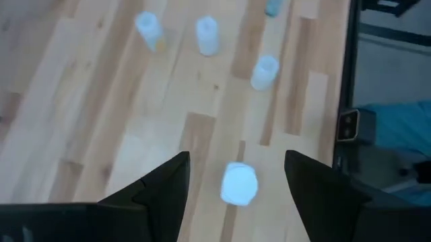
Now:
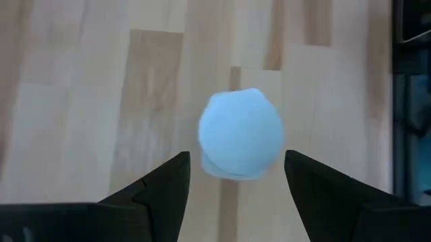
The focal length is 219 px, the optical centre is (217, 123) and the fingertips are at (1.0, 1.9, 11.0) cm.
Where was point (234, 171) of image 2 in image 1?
[235, 200]
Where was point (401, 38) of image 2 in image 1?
[337, 138]
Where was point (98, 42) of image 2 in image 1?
[169, 116]
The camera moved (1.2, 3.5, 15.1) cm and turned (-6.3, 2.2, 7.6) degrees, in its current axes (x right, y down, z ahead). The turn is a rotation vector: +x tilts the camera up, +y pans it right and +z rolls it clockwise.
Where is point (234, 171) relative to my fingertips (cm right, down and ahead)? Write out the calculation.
Match in image 1: (235, 200)
Lens distortion: small
Corrected for the turn = (235, 200) rotated by (6.3, -2.2, -7.6) degrees = (234, 171)
Parallax in x = 234 − 234 = 0 px, too small to triangulate
Depth ≈ 10.3 cm
Right of the camera = (x − centre x) × depth / focal length = (234 − 217) × 10.3 / 219 = 0.8 cm
Down from the camera = (y − centre y) × depth / focal length = (171 − 123) × 10.3 / 219 = 2.3 cm
From the fingertips = (right, down, depth) − fingertips = (0.8, 2.3, 10.3) − (1.0, 1.9, 11.0) = (-0.2, 0.4, -0.7) cm
Between the fingers? yes
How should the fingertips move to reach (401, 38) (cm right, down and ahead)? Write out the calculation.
Match in image 1: (337, 138)
Lens distortion: small
Corrected for the turn = (337, 138) rotated by (6.3, -2.2, -7.6) degrees = (326, 99)
Parallax in x = 326 − 401 = -75 px
Pixels from centre = 326 − 217 = 109 px
Depth = (focal length × move right − pixels from centre × move ahead) / parallax = (219 × 1.2 − 109 × 15.1) / (-75) = (262.8 − 1645.9) / (-75) = -1383.1 / (-75) = 18.4 cm
Right of the camera ≈ 15.7 cm
Down from the camera ≈ -7.3 cm
From the fingertips = (right, down, depth) − fingertips = (15.7, -7.3, 18.4) − (1.0, 1.9, 11.0) = (14.7, -9.2, 7.4) cm
Between the fingers? no
